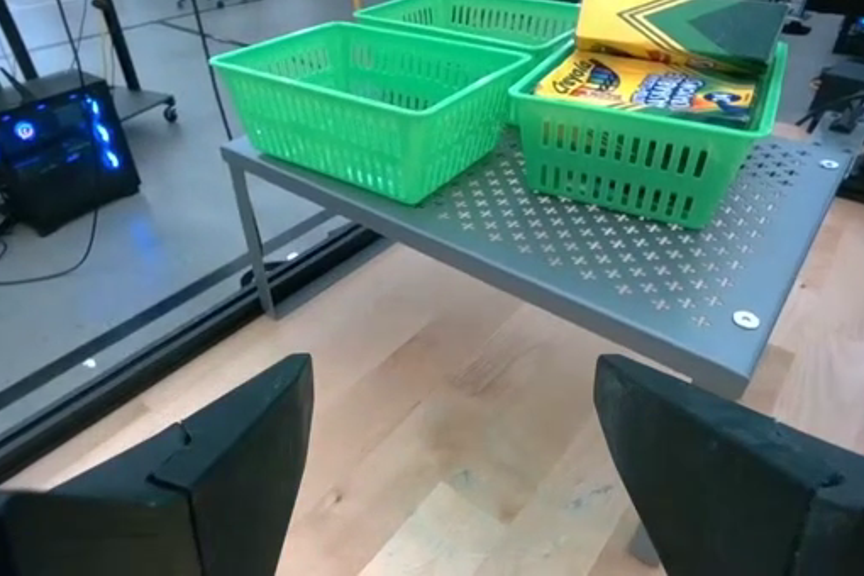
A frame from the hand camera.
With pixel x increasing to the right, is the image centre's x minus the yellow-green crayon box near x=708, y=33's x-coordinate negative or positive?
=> negative
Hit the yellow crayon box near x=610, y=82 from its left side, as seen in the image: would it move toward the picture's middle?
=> no
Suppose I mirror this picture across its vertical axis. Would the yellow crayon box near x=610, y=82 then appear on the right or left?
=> left
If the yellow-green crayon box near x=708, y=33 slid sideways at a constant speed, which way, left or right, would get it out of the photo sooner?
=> right
